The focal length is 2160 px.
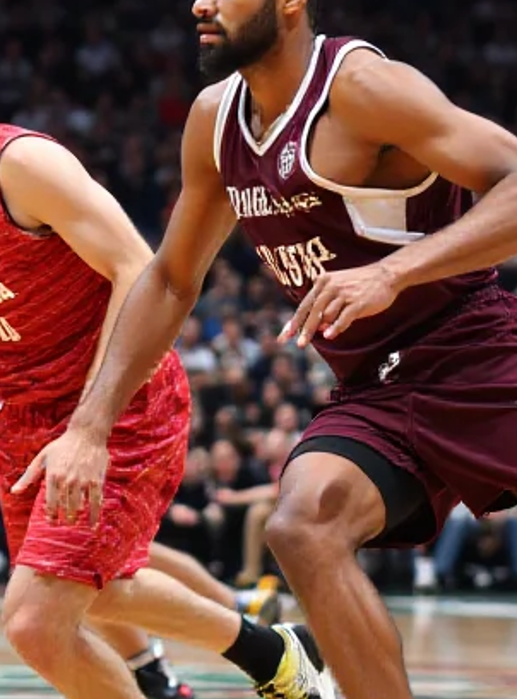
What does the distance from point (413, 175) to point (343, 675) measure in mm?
1055

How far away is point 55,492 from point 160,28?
17.5 m

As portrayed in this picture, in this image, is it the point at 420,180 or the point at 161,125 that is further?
the point at 161,125

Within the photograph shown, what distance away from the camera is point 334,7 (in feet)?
73.9

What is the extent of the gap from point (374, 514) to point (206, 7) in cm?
114

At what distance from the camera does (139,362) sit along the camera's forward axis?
4712mm

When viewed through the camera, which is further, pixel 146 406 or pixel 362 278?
pixel 146 406

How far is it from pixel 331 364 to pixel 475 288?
37 cm

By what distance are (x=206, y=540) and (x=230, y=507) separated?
27 cm

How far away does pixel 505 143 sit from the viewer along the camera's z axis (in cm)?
432

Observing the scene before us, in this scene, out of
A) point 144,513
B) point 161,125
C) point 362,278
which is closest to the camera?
point 362,278

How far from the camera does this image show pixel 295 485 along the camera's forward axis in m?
4.47

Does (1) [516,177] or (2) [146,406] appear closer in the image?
(1) [516,177]

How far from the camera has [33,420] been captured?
210 inches

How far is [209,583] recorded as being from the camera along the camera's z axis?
22.7ft

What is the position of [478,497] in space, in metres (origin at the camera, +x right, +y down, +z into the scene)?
(0.46, 0.31, 4.56)

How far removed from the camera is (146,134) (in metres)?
19.7

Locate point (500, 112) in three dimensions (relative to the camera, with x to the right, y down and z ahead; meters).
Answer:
(2.36, -2.31, 21.07)

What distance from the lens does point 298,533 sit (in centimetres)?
439

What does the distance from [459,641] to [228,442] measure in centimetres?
384

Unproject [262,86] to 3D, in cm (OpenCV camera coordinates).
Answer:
(1, -57, 470)

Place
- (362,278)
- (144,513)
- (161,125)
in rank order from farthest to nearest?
(161,125) > (144,513) > (362,278)

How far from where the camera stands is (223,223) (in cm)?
486
